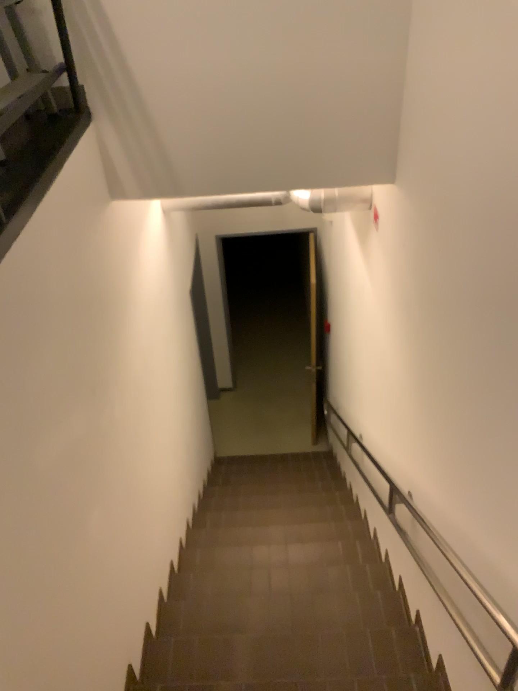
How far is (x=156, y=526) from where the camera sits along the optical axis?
9.50 feet

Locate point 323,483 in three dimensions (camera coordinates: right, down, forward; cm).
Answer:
(54, 118, 473)

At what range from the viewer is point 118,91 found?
2197 millimetres

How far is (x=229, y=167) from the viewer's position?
238 centimetres

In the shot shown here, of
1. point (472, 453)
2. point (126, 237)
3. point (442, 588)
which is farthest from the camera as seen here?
point (126, 237)

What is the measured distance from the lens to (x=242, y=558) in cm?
329

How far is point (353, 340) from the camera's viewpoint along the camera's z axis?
3900 mm

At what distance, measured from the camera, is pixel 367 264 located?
3.26 meters

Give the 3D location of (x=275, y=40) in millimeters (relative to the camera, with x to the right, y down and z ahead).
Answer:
(63, -1081, 2109)

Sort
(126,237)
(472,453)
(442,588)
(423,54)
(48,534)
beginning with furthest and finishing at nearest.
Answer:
(126,237), (442,588), (423,54), (472,453), (48,534)

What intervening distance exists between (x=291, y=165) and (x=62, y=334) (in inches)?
47.0

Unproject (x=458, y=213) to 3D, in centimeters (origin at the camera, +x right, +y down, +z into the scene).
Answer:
(57, -36, 166)

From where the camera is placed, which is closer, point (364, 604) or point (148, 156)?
point (148, 156)

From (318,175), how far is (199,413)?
2850mm

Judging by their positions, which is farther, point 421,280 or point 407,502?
point 407,502

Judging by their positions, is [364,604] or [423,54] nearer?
[423,54]

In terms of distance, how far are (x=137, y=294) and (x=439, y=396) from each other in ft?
5.19

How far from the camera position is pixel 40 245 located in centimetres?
160

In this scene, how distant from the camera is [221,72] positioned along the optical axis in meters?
2.16

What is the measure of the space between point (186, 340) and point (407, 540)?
2.52 m

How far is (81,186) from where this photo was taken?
2061 mm

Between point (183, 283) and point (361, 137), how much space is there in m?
2.48

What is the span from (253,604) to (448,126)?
7.36ft
